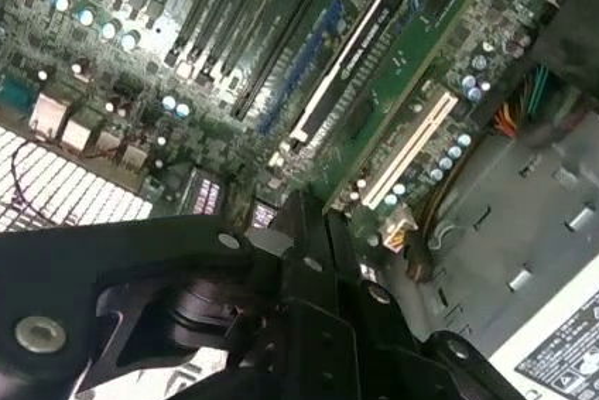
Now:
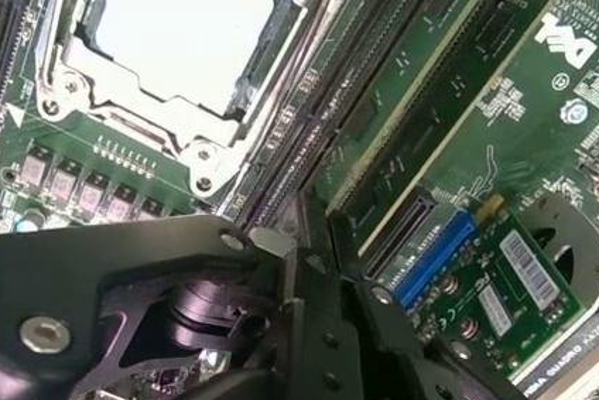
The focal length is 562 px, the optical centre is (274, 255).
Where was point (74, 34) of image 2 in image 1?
out of view
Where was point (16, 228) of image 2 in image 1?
[52, 7]
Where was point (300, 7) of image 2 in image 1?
out of view
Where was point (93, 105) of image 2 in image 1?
out of view
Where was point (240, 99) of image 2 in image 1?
out of view
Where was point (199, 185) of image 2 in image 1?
out of view
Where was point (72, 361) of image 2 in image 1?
on the gripper
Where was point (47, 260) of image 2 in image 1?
on the gripper
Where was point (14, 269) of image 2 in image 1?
on the gripper
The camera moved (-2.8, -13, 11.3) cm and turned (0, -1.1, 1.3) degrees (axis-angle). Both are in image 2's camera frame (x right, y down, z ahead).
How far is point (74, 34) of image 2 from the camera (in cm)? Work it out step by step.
Same point in image 1: out of view, so can't triangulate
Depth ≈ 16.7 cm
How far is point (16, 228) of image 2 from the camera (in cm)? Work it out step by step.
Same point in image 1: (52, 7)
Lens distortion: small
With the camera's turn undone = (52, 7) rotated by (0, 1.1, -1.3) degrees = (59, 14)
Shift in y = 14 - 228 = -214 px
Pixels from centre = 14 - 255 = -241 px
Depth = (focal length · move down - pixels from centre · move ahead) / shift = (562 · (-13) - (-241) · 11.3) / (-214) = (-7306 - (-2723.3)) / (-214) = -4582.7 / (-214) = 21.4 cm
